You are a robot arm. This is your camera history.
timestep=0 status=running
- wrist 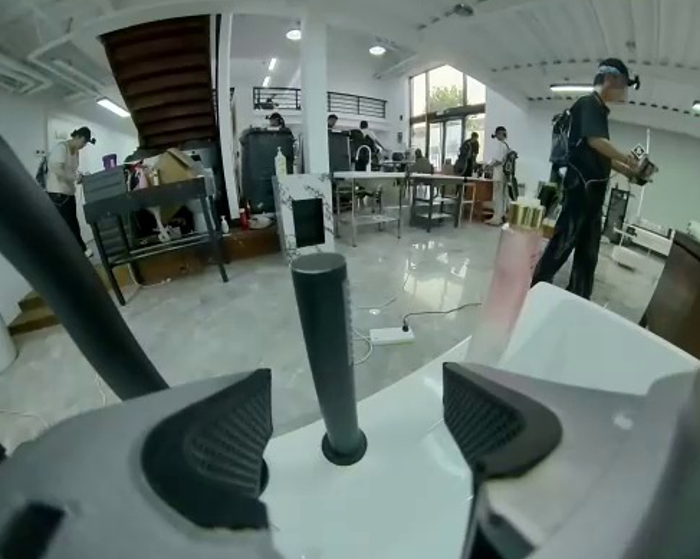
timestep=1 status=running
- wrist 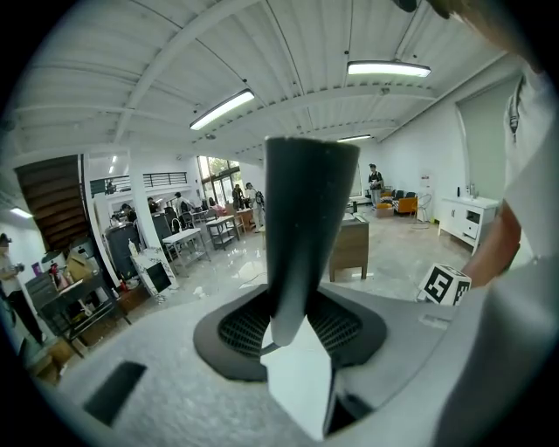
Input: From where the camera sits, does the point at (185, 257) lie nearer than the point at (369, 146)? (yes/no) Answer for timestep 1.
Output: Yes
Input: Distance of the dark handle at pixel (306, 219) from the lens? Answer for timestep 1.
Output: 0.05 metres
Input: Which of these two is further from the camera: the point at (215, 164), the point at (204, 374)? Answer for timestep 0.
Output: The point at (215, 164)
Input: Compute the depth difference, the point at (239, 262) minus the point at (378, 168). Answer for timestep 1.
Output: -2.02 metres
